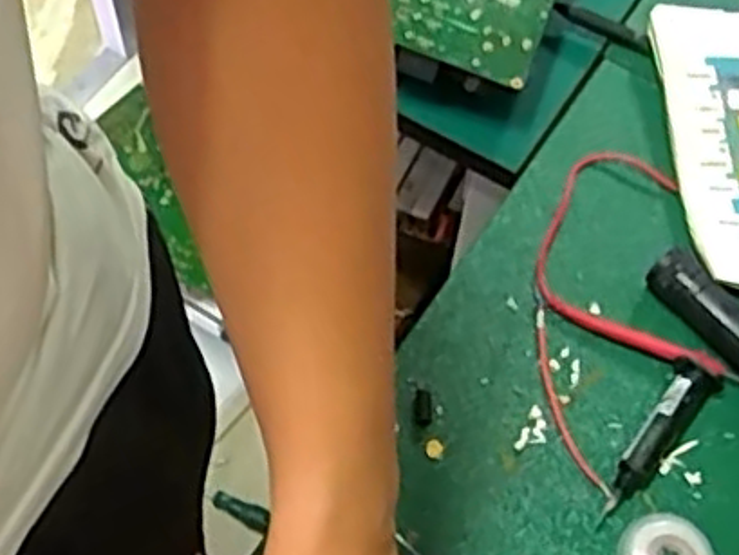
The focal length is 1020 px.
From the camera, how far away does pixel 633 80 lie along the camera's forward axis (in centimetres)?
72.6

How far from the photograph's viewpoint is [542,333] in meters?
0.621

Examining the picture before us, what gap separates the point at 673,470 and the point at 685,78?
0.282 metres

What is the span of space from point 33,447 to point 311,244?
0.168 metres

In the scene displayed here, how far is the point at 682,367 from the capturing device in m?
0.604

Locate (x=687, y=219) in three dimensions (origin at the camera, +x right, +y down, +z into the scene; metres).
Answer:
(0.204, -0.035, 0.664)

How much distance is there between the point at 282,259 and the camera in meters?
0.352

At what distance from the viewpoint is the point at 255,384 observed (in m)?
0.374

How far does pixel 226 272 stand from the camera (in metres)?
0.369

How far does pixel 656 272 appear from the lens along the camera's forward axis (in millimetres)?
634

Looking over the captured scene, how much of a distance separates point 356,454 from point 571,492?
0.249 meters

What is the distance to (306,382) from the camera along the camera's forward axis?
357mm

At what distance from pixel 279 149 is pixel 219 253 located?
4.7 centimetres

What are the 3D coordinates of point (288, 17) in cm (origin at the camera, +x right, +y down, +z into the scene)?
(-2.6, -8.1, 33.5)

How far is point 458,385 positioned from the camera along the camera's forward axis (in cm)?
60.5

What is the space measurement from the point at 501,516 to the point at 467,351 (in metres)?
0.104

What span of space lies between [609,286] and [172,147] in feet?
1.150

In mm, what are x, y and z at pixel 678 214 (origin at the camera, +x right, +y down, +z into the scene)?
(199, -38, 667)
